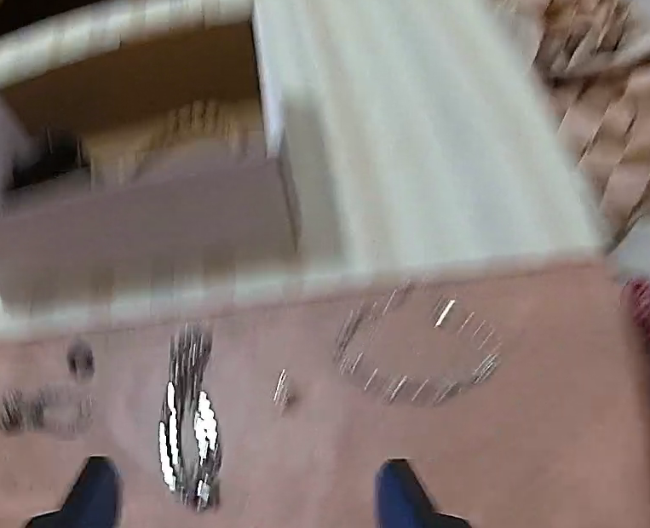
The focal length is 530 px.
Going straight from the cardboard box at [130, 198] to the tiny stud at [282, 390] covers 108 millimetres.
The camera sees the tiny stud at [282, 390] at a depth of 226 millimetres.
The distance between the lens and the checked cloth at [617, 96] is 646 millimetres.
The depth of the surface at [142, 66] is 288 millimetres.
The range from the camera to the cardboard box at [130, 198] is 219 millimetres.
The surface at [619, 94] appears at a camera distance of 642 millimetres.
Measured from the camera, the surface at [153, 258] is 262 millimetres away.
Depth comparison of the surface at [502, 149] and the surface at [37, 268]: the farther is the surface at [502, 149].
